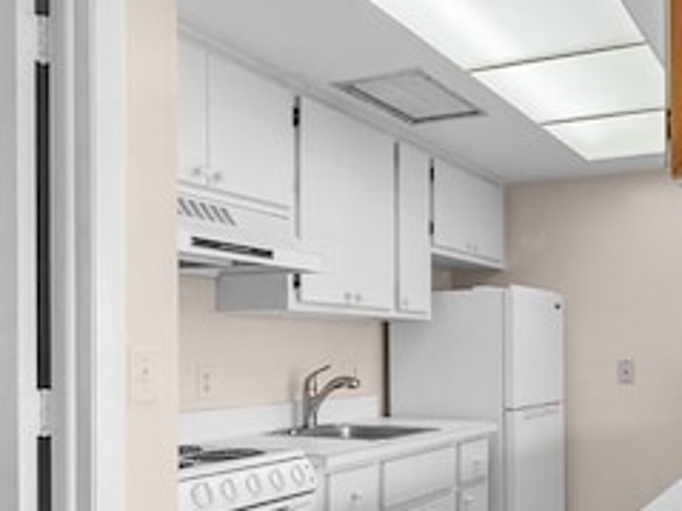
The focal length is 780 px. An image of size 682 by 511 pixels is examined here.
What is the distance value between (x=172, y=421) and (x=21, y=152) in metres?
0.62

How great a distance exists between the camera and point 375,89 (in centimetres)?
298

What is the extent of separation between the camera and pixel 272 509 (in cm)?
211

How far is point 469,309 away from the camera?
3.53 meters

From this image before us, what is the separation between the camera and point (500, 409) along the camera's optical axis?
3.37 m

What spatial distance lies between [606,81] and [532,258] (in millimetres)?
1464

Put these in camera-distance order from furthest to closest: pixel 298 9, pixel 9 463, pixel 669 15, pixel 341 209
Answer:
pixel 341 209
pixel 298 9
pixel 9 463
pixel 669 15

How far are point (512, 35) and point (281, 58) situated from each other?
2.47ft

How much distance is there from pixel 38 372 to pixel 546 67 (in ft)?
6.23

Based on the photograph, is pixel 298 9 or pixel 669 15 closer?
pixel 669 15

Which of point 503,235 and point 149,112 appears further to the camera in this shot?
point 503,235

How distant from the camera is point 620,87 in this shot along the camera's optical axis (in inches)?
114

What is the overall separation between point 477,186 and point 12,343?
109 inches

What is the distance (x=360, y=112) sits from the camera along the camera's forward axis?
3206mm

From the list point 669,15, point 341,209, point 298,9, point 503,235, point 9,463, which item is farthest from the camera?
point 503,235

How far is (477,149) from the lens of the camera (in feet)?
12.0

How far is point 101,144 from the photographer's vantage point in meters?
1.75

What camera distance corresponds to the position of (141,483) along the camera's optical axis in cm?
174

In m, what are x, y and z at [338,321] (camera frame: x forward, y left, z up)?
(3.60, -0.01, -0.31)

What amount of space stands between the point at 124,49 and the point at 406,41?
987 millimetres

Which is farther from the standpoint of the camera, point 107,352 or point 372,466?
point 372,466

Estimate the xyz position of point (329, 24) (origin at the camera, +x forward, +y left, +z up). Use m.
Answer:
(2.47, 0.00, 0.66)

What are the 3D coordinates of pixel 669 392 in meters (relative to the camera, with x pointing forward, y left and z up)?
(3.59, -1.64, -0.67)
